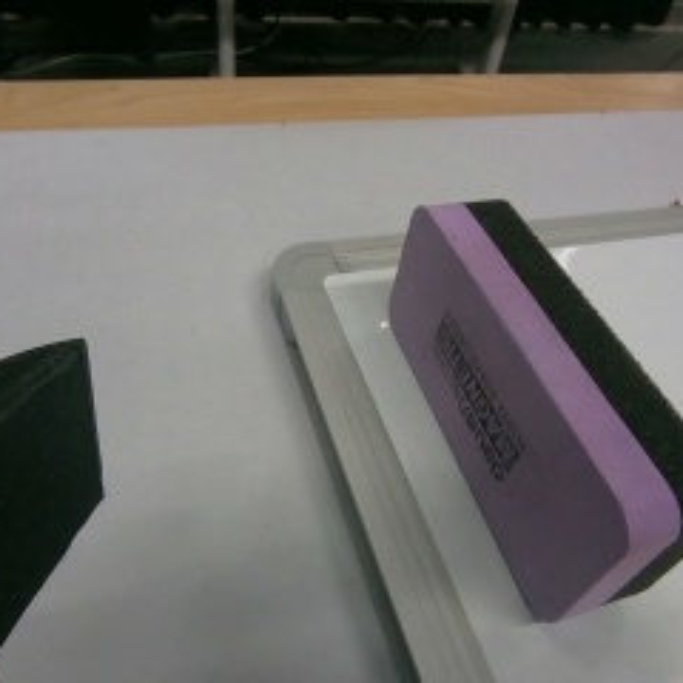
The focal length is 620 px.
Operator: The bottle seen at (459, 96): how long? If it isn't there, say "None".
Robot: None
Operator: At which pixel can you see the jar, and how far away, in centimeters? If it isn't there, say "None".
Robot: None
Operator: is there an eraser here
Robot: yes
